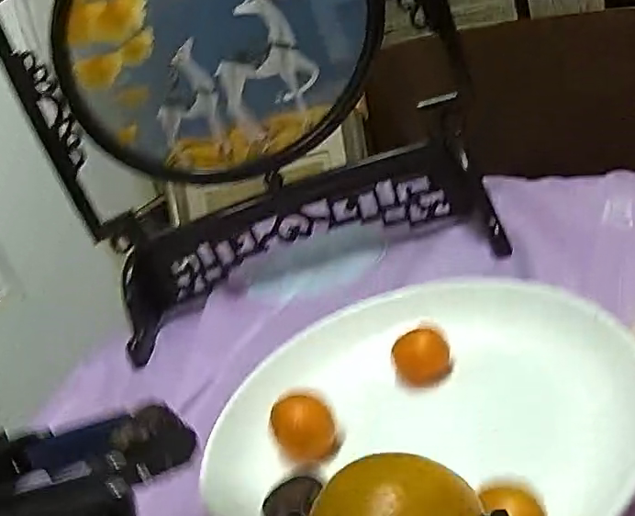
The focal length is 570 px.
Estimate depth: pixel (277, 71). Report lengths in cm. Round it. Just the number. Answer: 50
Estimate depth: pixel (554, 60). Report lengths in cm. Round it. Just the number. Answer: 102
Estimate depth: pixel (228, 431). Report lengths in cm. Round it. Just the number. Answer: 34
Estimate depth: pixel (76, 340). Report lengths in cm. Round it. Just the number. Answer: 141
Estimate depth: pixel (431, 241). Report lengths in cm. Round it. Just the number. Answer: 55
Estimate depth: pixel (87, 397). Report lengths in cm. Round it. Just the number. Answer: 53
